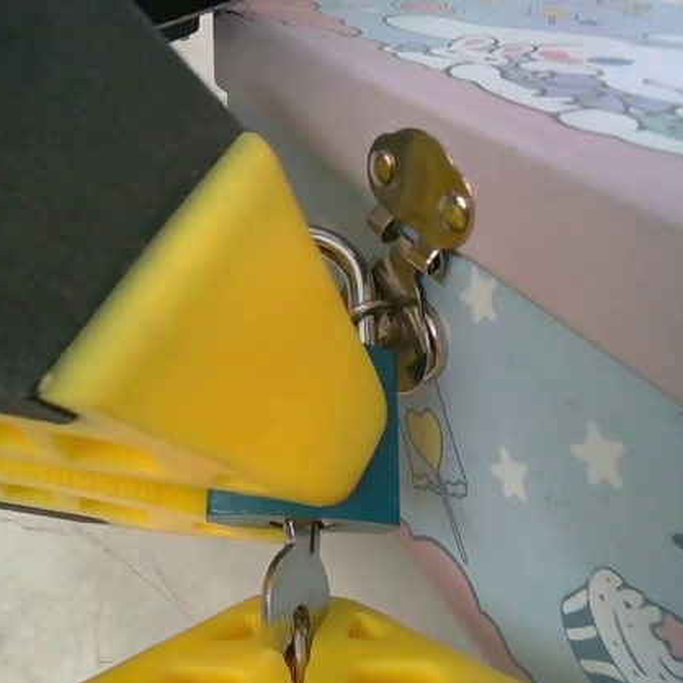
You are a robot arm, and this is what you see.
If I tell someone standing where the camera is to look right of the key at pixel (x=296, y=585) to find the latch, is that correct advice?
yes
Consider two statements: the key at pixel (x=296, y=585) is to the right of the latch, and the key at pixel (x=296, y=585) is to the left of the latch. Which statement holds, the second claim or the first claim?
the second claim
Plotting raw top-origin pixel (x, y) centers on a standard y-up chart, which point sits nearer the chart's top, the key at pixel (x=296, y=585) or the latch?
the key
